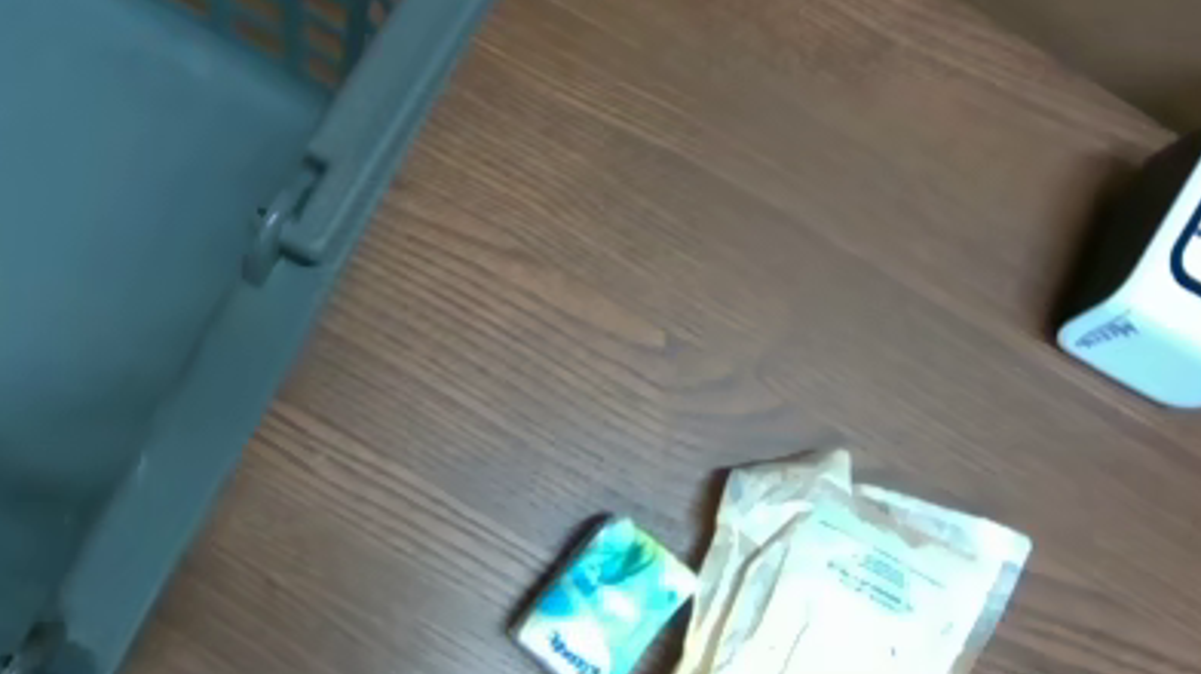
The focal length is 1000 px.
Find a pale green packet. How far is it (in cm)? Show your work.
Position in the image: (617, 592)
Opposite edges: (560, 574), (648, 641)
Apparent span = √((648 - 560)² + (641 - 574)²) = 111 px
Physical span ≈ 4.8 cm
Distance = focal length × physical span / apparent span = 1000 × 4.8 / 111 = 43.2 cm
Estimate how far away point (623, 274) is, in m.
0.49
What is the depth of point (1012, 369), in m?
0.52
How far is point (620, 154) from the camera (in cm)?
50.1
